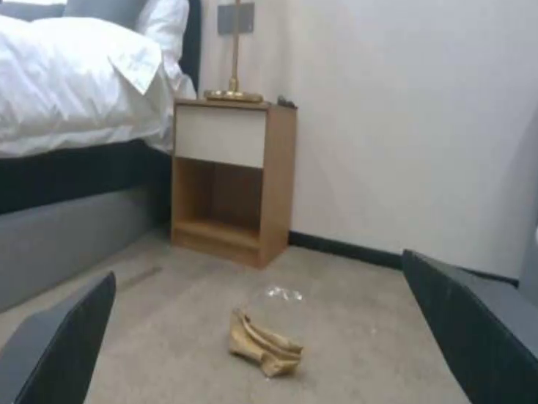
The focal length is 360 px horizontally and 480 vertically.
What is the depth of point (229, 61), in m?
1.600
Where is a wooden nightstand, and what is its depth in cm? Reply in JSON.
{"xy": [235, 147], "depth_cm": 127.5}
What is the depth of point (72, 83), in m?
0.986
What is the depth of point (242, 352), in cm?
81.3
